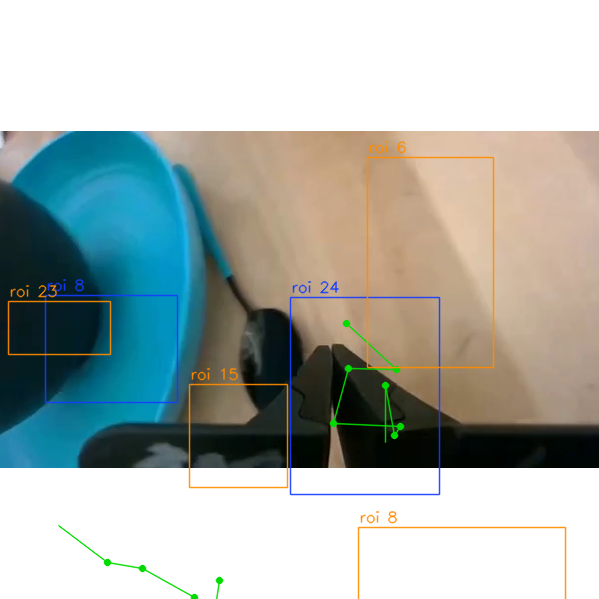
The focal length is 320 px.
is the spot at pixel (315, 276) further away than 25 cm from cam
No.
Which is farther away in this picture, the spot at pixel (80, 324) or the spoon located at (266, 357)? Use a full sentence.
Of the spot at pixel (80, 324) and the spoon located at (266, 357), the more remote from the camera is the spot at pixel (80, 324).
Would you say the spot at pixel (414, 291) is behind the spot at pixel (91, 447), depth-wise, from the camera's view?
Yes.
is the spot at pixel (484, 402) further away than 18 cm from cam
No.
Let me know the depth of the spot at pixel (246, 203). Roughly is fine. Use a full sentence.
The spot at pixel (246, 203) has a depth from the camera of 17 cm.
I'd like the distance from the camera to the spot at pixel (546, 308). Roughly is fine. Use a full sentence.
Judging by eye, the spot at pixel (546, 308) is 10 cm from the camera.
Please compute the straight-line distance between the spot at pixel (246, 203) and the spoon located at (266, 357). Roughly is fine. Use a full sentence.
distance from the spot at pixel (246, 203) to the spoon located at (266, 357) is roughly 9 cm
